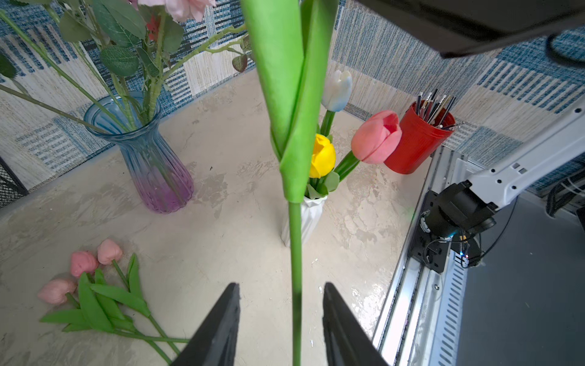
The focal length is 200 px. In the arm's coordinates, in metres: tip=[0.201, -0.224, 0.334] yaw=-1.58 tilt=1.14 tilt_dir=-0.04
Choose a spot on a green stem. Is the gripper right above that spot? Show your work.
Green stem: pixel (126, 334)
Where the gripper would land: (283, 293)
Gap right in the picture ≈ -0.224 m
Gap up in the picture ≈ -0.001 m
Picture right, in the arm's axes = (cos(yaw), sin(yaw)) = (cos(-1.58), sin(-1.58)) = (-0.009, -1.000)
Picture up, in the arm's axes = (-sin(yaw), cos(yaw)) = (1.000, -0.009)
Move = gap right · picture right + gap up · picture up = -0.224 · (-0.009, -1.000) + (-0.001) · (1.000, -0.009) = (0.001, 0.224) m
Target = tip + move = (0.201, -0.224) + (0.001, 0.224) = (0.202, 0.000) m
Distance to move = √(0.001² + 0.224²) = 0.224 m
Lined up (within 0.02 m)? 0.224 ≥ 0.02, so no
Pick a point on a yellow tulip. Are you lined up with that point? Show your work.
Yellow tulip: pixel (324, 150)
Where the gripper would land: (283, 293)
Gap right in the picture ≈ 0.032 m
Gap up in the picture ≈ 0.095 m
Picture right, in the arm's axes = (cos(yaw), sin(yaw)) = (cos(-1.58), sin(-1.58)) = (-0.009, -1.000)
Picture up, in the arm's axes = (-sin(yaw), cos(yaw)) = (1.000, -0.009)
Move = gap right · picture right + gap up · picture up = 0.032 · (-0.009, -1.000) + 0.095 · (1.000, -0.009) = (0.095, -0.033) m
Target = tip + move = (0.201, -0.224) + (0.095, -0.033) = (0.296, -0.257) m
Distance to move = √(0.095² + (-0.033)²) = 0.101 m
Lined up (within 0.02 m)? 0.101 ≥ 0.02, so no
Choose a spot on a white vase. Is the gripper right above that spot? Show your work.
White vase: pixel (311, 206)
Where the gripper would land: (283, 293)
Gap right in the picture ≈ 0.053 m
Gap up in the picture ≈ 0.138 m
Picture right, in the arm's axes = (cos(yaw), sin(yaw)) = (cos(-1.58), sin(-1.58)) = (-0.009, -1.000)
Picture up, in the arm's axes = (-sin(yaw), cos(yaw)) = (1.000, -0.009)
Move = gap right · picture right + gap up · picture up = 0.053 · (-0.009, -1.000) + 0.138 · (1.000, -0.009) = (0.138, -0.054) m
Target = tip + move = (0.201, -0.224) + (0.138, -0.054) = (0.339, -0.278) m
Distance to move = √(0.138² + (-0.054)²) = 0.148 m
Lined up (within 0.02 m)? 0.148 ≥ 0.02, so no
